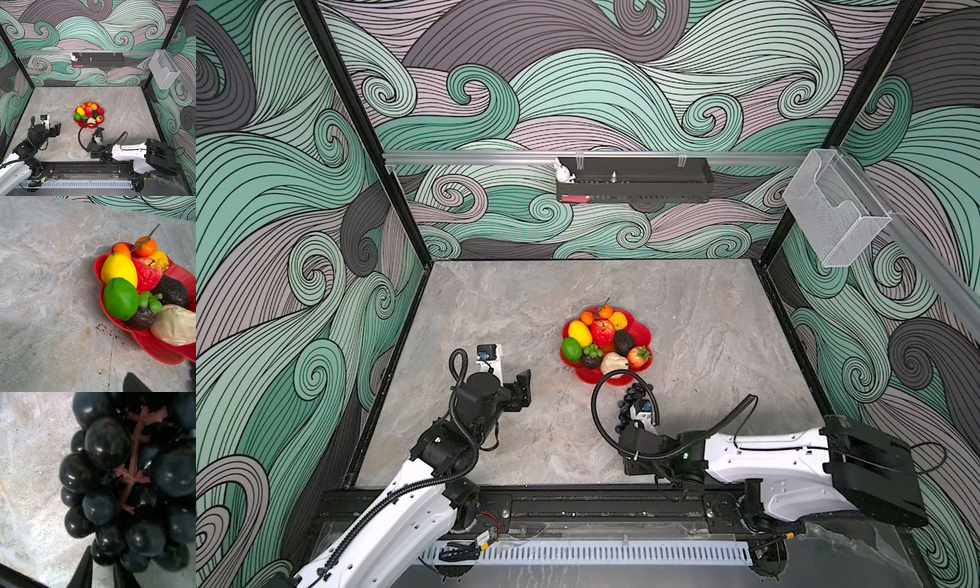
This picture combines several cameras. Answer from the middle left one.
camera to the fruit bowl at x=178, y=354 distance pls
A) 11.1 inches
B) 6.7 inches
Answer: A)
camera to the surface at x=109, y=387 distance pls
A) 9.8 inches
B) 14.5 inches
C) 31.9 inches
D) 21.5 inches
Answer: A)
Depth reading at the surface at x=73, y=368?
A) 9.4 inches
B) 28.7 inches
C) 19.8 inches
D) 13.6 inches
Answer: A)
